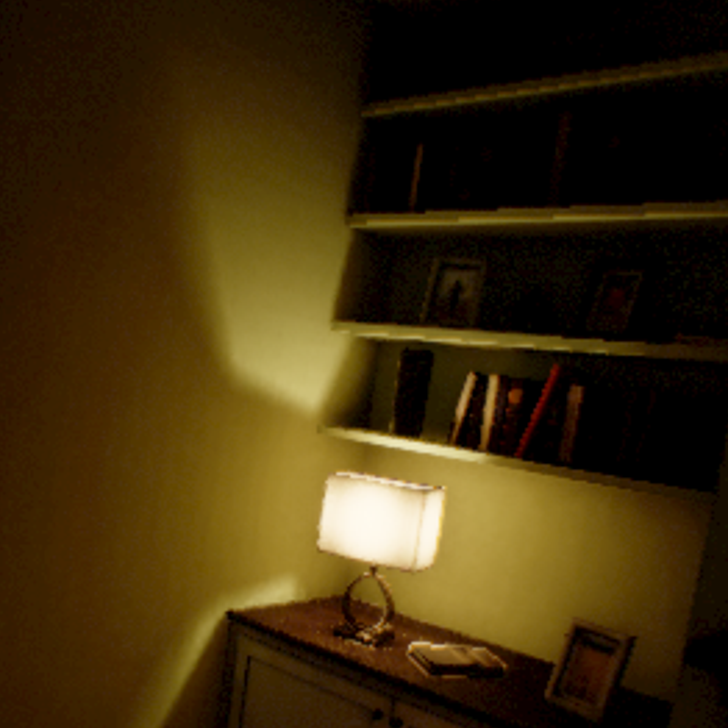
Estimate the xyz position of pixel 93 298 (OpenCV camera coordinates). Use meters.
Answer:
(-0.62, -0.14, 2.00)

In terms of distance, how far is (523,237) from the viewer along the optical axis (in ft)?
8.33

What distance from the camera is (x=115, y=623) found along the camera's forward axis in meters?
2.10

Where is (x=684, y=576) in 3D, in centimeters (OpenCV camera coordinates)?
(77, 53, 218)

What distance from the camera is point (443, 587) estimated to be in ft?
8.50

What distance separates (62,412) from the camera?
77.0 inches

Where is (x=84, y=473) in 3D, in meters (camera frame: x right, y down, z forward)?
(-0.65, 0.26, 2.01)

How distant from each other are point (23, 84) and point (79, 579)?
108cm

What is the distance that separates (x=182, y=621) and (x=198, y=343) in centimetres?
74

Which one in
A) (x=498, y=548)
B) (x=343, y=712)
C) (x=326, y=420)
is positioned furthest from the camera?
(x=326, y=420)

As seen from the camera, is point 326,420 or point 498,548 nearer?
point 498,548

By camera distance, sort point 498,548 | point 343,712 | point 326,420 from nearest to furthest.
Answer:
point 343,712, point 498,548, point 326,420

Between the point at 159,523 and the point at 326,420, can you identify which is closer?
the point at 159,523

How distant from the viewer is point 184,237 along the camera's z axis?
220 centimetres

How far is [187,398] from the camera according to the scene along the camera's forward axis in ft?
7.34

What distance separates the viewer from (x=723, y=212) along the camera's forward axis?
6.59 feet

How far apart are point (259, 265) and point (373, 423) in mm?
682

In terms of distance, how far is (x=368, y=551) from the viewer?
2.27m

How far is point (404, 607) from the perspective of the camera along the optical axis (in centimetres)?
266

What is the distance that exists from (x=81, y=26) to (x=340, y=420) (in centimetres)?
128

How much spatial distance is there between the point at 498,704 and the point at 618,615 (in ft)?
1.59

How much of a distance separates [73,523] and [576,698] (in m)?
1.22
